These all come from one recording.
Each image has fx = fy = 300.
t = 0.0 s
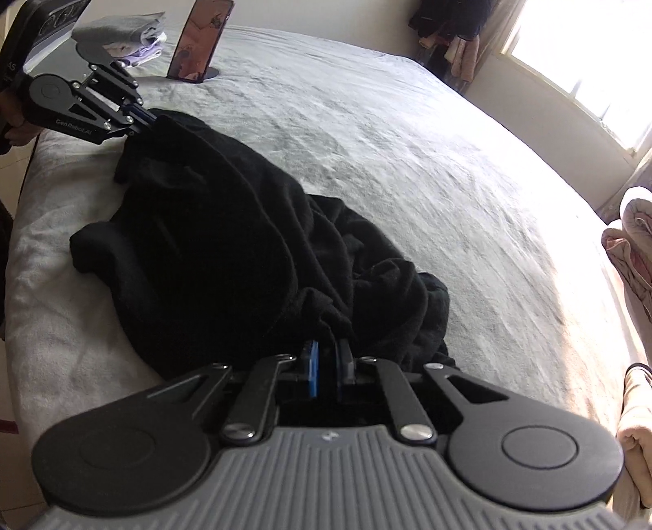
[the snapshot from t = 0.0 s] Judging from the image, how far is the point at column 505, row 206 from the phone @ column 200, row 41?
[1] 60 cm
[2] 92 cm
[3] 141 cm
[1]

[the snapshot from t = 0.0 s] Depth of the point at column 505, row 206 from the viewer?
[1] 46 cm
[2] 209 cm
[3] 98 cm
[1]

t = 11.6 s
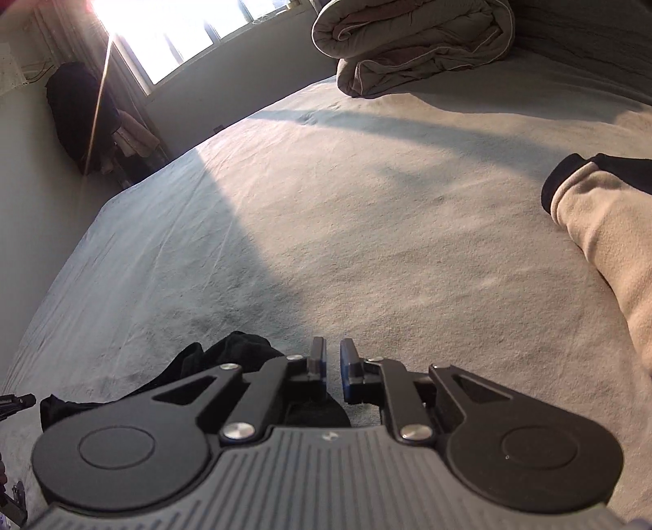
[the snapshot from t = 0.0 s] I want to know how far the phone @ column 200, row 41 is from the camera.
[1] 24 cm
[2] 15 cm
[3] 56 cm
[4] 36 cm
[4]

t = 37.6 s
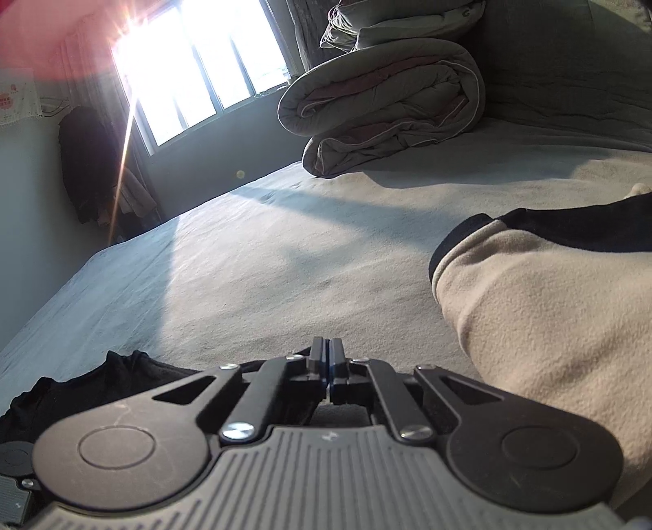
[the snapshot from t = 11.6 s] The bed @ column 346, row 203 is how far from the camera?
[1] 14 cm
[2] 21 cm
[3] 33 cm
[3]

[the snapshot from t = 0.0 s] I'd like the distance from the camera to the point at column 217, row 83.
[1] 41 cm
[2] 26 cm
[1]

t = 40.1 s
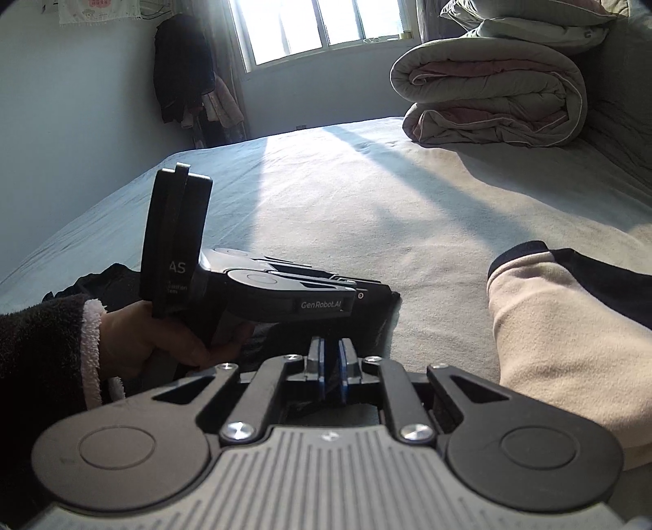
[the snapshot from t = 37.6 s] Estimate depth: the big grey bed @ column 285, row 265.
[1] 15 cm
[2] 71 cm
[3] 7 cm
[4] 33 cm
[4]

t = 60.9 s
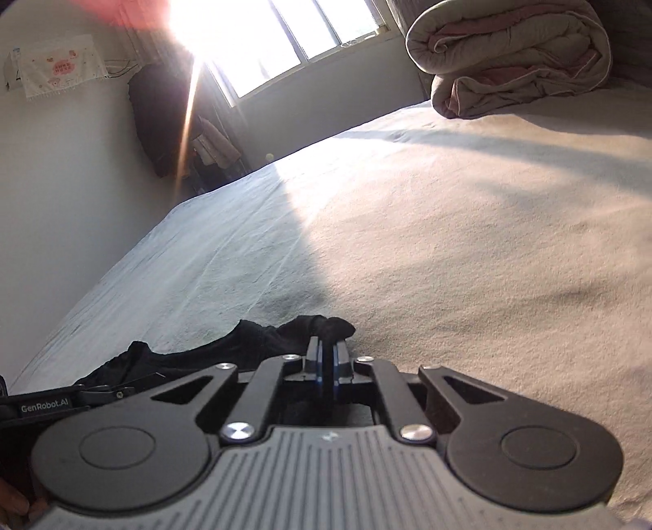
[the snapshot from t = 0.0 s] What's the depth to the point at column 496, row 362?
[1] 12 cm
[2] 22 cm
[2]

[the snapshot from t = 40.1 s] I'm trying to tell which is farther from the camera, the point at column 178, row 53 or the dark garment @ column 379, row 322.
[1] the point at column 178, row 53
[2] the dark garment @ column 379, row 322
[1]

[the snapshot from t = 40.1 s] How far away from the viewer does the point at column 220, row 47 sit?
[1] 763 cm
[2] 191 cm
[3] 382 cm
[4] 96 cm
[2]

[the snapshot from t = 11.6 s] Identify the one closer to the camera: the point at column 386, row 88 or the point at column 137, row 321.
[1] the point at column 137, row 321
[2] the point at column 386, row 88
[1]

